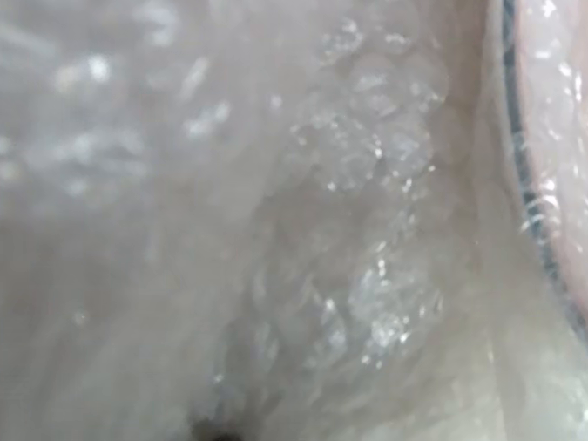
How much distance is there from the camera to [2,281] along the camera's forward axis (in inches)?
3.62

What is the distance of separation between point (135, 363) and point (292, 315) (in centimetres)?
2.2

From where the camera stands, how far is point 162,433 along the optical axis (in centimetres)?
10.1

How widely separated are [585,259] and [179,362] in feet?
0.268

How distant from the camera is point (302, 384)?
106 mm

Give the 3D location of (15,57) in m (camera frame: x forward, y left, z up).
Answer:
(0.087, 0.032, 0.020)

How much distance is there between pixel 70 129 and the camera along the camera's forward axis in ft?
0.297

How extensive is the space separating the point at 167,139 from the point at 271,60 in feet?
0.059

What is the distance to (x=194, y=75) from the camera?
3.67 inches

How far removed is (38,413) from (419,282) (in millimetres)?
56

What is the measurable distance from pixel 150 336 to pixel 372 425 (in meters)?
0.041

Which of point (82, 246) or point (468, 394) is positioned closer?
point (82, 246)

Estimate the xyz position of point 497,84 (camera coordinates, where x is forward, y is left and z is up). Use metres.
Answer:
(0.107, -0.038, 0.024)

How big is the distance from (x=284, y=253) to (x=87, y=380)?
1.14 inches

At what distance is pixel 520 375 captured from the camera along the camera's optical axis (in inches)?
4.80

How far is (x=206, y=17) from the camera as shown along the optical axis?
92 mm

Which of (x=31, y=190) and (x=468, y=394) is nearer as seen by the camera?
(x=31, y=190)

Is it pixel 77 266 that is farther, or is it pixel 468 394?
pixel 468 394

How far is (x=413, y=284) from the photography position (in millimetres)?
110

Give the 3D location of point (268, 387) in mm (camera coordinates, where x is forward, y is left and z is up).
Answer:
(104, 2, -24)

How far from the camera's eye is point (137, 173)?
9.4 centimetres
